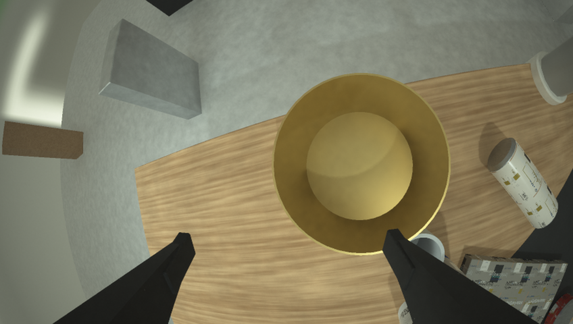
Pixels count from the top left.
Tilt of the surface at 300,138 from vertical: 5 deg
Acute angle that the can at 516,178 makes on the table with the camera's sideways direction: 40 deg
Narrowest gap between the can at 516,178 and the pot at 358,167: 0.10 meters
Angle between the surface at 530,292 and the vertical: 90 deg
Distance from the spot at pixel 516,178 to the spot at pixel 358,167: 0.21 meters
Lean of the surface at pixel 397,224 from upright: 4 deg
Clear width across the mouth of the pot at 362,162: 0.15 meters
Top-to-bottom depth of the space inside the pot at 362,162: 0.09 meters
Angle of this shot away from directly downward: 18 deg
